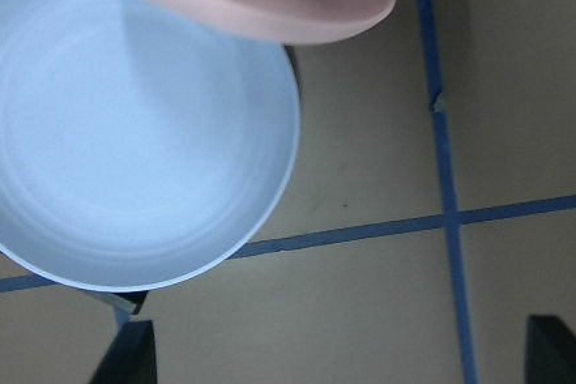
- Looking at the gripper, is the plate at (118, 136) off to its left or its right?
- Left
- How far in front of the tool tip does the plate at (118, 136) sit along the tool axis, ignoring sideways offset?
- 9.1 inches
